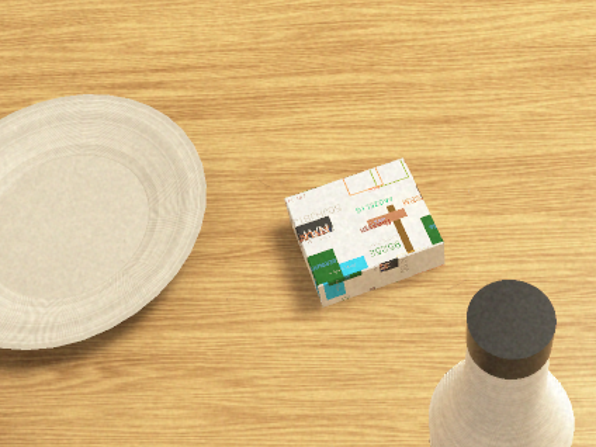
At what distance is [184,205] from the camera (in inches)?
25.05

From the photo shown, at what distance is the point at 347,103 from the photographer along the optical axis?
2.241ft

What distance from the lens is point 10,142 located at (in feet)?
2.257

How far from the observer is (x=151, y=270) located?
61.5 centimetres

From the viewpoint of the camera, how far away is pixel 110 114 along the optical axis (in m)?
0.687

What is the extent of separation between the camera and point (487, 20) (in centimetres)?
70.7

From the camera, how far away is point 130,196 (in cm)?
66.0

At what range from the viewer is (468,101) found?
0.669 meters
